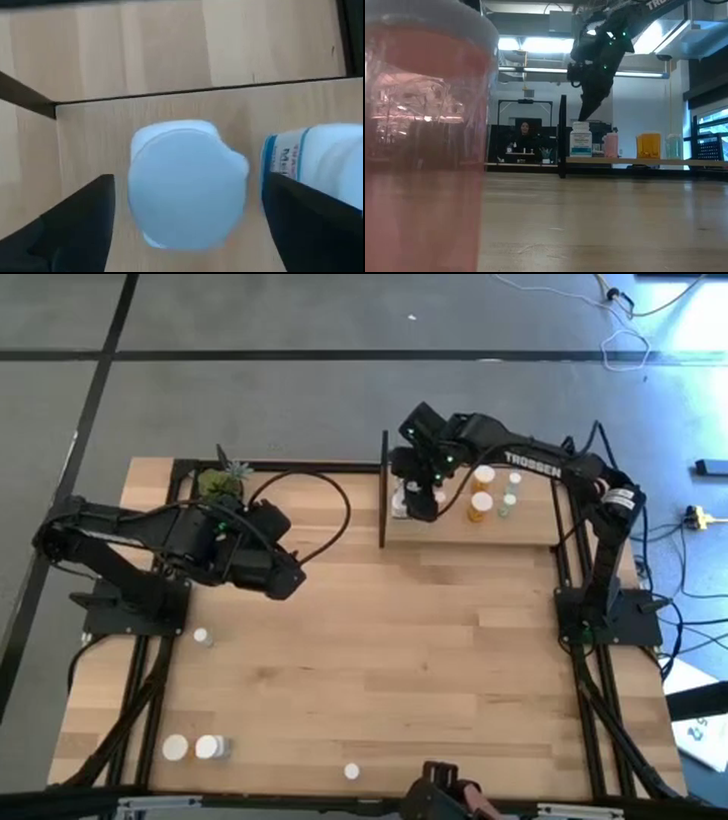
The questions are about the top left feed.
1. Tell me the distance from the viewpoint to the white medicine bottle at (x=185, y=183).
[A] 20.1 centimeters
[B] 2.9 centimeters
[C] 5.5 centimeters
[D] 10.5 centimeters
D
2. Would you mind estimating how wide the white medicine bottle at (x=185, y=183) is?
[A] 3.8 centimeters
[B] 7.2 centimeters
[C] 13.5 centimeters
A
